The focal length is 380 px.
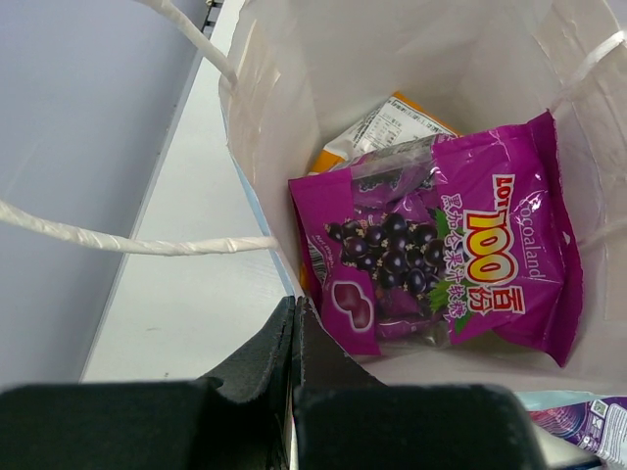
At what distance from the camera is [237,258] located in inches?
15.72

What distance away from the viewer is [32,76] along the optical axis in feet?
0.991

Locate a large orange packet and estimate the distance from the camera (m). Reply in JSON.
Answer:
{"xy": [392, 121], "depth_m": 0.267}

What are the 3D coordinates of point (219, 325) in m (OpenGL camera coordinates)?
(-0.101, -0.088, -0.386)

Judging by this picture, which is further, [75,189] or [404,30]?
[75,189]

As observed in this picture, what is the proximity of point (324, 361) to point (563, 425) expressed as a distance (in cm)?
31.6

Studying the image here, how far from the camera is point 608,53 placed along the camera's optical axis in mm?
168

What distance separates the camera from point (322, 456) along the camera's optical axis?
30mm

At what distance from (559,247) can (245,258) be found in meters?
0.286

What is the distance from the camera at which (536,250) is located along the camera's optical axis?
0.201m

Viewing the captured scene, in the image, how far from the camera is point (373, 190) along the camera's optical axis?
21.5 centimetres

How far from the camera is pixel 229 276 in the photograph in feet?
1.300

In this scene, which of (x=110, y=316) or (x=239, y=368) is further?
(x=110, y=316)

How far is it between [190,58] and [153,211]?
0.213 m

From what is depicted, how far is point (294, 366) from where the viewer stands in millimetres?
85

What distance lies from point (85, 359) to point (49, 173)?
197 millimetres

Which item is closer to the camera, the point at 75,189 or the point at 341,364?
the point at 341,364

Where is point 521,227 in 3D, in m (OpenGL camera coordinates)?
(0.107, 0.006, -0.202)
